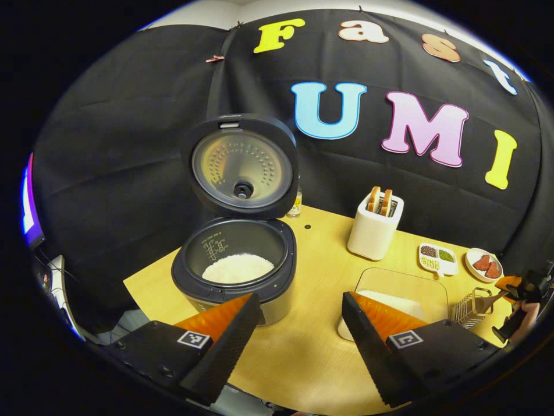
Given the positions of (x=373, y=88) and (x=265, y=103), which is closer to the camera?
(x=373, y=88)

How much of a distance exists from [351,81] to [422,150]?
16.77 inches

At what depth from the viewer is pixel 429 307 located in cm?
25.2

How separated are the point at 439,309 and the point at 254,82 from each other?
48.91 inches

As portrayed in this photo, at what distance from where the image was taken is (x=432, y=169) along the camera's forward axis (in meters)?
0.514

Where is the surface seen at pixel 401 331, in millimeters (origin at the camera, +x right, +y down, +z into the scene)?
(63, 75, 60)

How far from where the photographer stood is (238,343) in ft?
0.272

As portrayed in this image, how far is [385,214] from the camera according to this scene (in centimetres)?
43.8

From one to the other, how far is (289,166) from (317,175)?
498 millimetres

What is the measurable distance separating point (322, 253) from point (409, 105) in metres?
0.702

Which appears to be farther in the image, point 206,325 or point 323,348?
point 323,348

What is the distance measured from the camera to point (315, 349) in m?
0.250

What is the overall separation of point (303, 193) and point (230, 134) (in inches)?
24.02

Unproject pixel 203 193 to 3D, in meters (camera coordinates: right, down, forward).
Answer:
(-0.165, -0.036, 0.395)

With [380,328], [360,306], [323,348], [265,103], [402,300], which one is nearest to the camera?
[380,328]

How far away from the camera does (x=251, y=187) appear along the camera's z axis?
1.247ft

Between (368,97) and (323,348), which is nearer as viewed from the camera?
(323,348)

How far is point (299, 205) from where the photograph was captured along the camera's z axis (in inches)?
28.64

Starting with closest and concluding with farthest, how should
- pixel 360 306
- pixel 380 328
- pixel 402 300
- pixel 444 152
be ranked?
pixel 380 328, pixel 360 306, pixel 402 300, pixel 444 152

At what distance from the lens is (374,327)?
0.239 feet

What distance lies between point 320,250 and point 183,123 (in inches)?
37.34

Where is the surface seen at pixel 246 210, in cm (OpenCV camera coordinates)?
(-6.9, 0.7, 41.6)

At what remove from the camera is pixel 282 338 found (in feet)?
0.916
